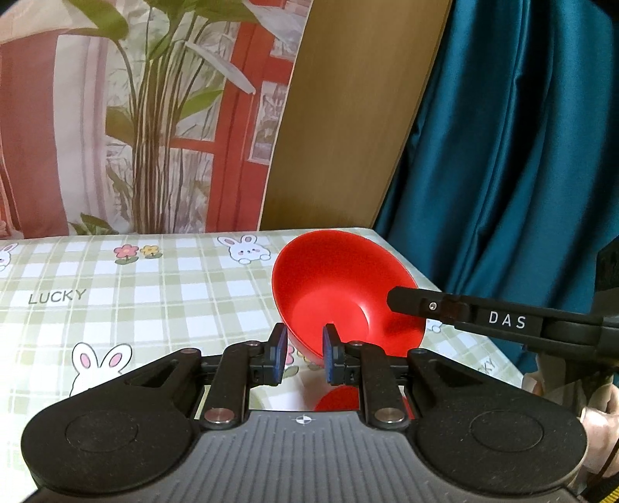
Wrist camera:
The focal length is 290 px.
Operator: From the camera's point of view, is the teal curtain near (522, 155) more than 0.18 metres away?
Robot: yes
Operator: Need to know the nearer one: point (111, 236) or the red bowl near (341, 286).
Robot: the red bowl near (341, 286)
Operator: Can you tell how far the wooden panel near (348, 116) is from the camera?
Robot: 0.486 metres
